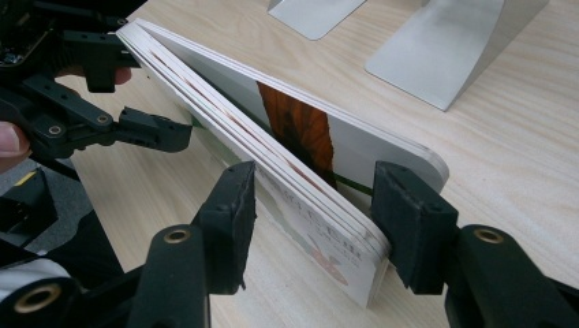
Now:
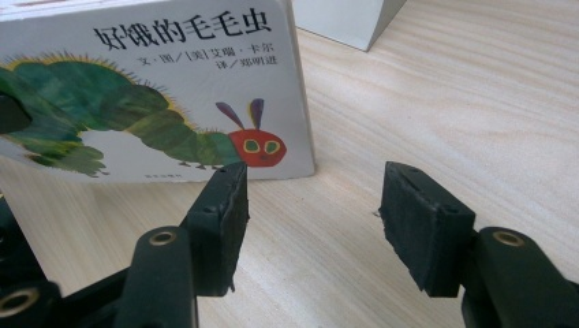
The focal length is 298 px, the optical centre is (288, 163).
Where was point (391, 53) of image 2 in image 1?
[468, 117]
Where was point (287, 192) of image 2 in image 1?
hidden
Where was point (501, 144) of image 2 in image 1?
[575, 218]
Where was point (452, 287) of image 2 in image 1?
on the gripper
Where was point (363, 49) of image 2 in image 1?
[442, 109]
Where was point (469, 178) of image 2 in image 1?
[541, 245]
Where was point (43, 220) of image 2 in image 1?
[122, 220]
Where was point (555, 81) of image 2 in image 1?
out of view
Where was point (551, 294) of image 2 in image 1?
on the gripper
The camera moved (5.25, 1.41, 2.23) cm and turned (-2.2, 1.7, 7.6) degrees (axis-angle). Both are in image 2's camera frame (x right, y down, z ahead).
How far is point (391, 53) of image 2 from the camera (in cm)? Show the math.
Same point in image 1: (468, 117)
Lens distortion: small
Corrected for the turn = (468, 117) rotated by (2.2, -1.7, -7.6) degrees = (449, 83)
Parallax in x = 449 - 391 = 58 px
Pixels from centre = 449 - 288 = 161 px
Depth = (focal length * move right - pixels from centre * move ahead) / parallax = (298 * 5.25 - 161 * 2.23) / 58 = (1564.5 - 359.03) / 58 = 1205.47 / 58 = 20.8 cm
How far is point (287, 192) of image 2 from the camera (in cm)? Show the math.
Same point in image 1: hidden, so can't triangulate
Estimated depth ≈ 18.9 cm
